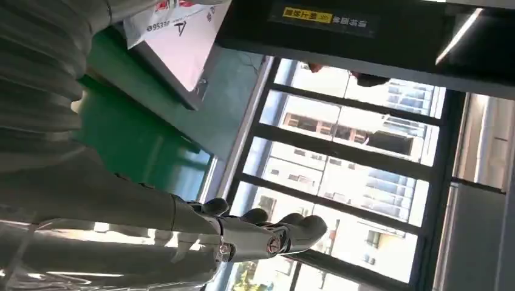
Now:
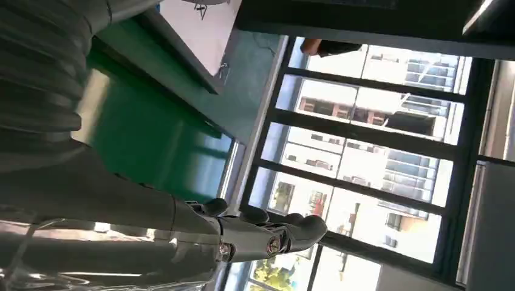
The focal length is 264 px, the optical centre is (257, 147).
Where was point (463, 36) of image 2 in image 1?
[437, 67]
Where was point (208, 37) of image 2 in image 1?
[187, 54]
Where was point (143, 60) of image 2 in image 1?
[115, 74]
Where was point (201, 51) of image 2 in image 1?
[179, 67]
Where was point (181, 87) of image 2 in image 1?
[157, 103]
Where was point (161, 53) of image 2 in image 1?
[135, 67]
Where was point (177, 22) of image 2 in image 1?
[153, 37]
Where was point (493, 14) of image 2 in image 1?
[464, 49]
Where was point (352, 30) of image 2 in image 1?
[333, 55]
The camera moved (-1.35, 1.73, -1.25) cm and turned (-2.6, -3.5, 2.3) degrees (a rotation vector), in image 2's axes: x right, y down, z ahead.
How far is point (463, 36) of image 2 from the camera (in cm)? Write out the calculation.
In image 1: (437, 67)
Lens distortion: small
With the camera's turn undone = (437, 67) rotated by (2.6, 3.5, -2.3) degrees = (461, 42)
Disparity in y = 42 - 36 = 6 px, too small to triangulate
Depth ≈ 42.2 cm
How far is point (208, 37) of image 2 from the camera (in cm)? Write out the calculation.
In image 1: (187, 54)
Lens distortion: small
With the camera's turn undone = (187, 54) rotated by (2.6, 3.5, -2.3) degrees = (199, 44)
Disparity in x = 199 - 208 = -9 px, too small to triangulate
Depth ≈ 46.9 cm
